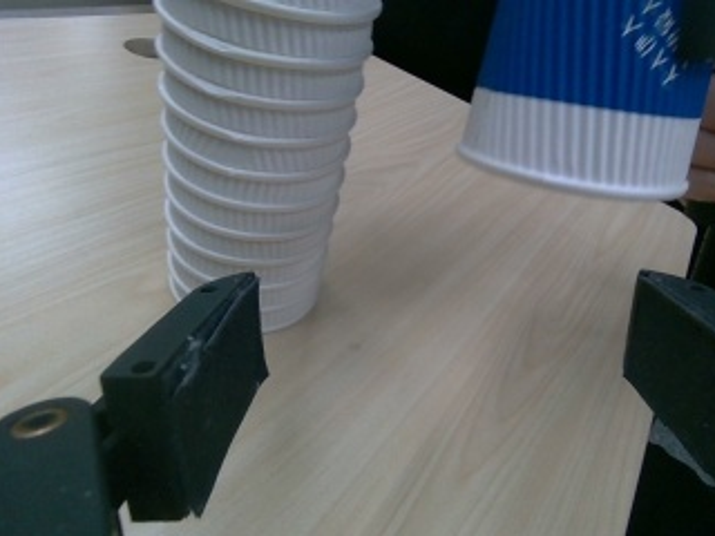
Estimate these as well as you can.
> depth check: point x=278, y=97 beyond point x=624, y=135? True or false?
true
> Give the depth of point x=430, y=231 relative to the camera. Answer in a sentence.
That's 0.351 m.
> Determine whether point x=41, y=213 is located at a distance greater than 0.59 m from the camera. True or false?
false
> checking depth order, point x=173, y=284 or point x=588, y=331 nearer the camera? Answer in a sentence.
The nearer one is point x=173, y=284.
